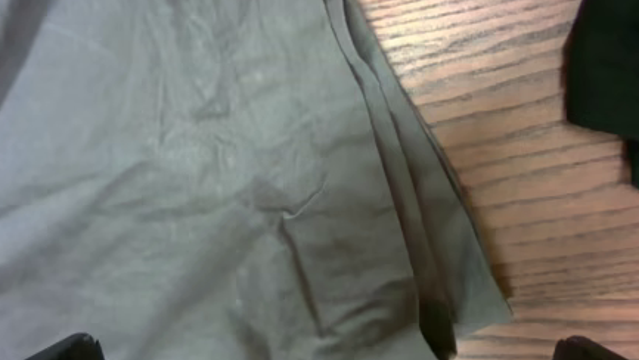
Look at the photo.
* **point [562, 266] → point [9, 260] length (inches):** 11.4
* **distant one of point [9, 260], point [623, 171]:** point [9, 260]
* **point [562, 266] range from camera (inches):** 8.0
